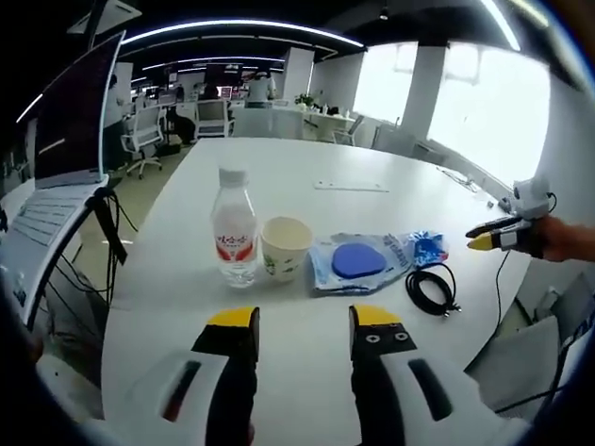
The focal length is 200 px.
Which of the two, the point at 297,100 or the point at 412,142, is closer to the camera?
the point at 412,142

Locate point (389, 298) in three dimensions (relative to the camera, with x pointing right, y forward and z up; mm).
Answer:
(153, 290, -127)

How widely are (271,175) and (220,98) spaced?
99.77 inches

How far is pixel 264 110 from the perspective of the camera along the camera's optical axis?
1.051 metres

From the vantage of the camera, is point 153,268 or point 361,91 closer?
point 153,268

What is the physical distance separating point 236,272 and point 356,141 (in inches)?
162.61

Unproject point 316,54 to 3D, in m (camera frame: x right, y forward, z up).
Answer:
(0.556, 4.795, 5.571)

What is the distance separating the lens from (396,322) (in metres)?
0.085

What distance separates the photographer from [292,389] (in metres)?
0.167

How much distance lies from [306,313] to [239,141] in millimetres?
896

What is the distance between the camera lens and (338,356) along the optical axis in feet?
0.679

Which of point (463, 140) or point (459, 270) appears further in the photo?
point (463, 140)

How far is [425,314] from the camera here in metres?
0.263

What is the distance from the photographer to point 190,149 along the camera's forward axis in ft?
9.865

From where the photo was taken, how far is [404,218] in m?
0.518

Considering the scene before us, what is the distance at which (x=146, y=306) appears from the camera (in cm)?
20.8

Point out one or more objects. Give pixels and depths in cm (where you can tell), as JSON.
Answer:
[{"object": "open laptop", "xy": [63, 156]}, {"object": "paper cup", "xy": [284, 247]}, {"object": "blue tissue pack", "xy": [423, 248], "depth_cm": 38.2}, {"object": "coiled black cable", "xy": [432, 289]}, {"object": "clear water bottle", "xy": [234, 227]}, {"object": "white table", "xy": [308, 194], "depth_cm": 54.0}]

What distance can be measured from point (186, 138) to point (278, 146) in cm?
313.9
